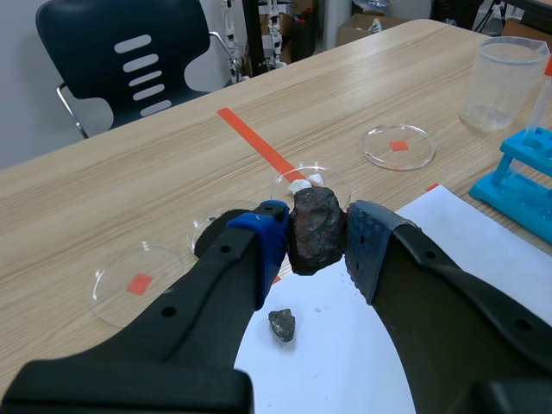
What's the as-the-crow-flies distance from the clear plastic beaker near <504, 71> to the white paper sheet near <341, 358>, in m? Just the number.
0.371
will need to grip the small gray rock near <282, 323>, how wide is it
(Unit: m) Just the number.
0.018
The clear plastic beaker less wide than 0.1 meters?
Yes.
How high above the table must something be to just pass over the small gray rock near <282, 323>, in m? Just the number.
0.017
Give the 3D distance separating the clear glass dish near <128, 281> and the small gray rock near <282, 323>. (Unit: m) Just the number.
0.159
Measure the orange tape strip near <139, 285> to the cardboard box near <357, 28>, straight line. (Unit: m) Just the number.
2.163
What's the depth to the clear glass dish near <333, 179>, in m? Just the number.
0.402
